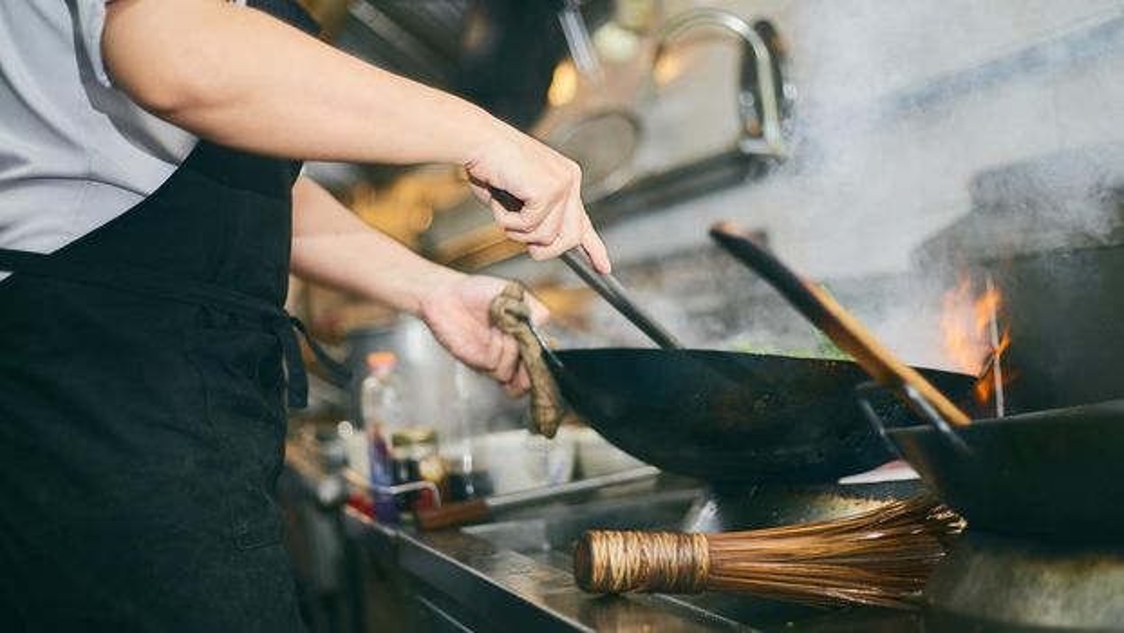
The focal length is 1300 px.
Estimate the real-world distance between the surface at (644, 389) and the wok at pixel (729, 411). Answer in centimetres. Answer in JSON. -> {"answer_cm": 7.2}
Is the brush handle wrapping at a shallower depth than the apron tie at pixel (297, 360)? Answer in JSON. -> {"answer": true}
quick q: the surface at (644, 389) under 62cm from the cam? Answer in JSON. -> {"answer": false}
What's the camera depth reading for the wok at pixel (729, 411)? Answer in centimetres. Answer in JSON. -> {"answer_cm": 104.1}
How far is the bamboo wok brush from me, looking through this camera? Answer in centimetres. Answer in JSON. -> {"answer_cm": 93.5}
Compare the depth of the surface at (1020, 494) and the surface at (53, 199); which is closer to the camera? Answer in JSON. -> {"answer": "surface at (1020, 494)"}
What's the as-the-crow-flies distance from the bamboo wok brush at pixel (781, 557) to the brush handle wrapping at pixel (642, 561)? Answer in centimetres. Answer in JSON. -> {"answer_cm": 10.0}
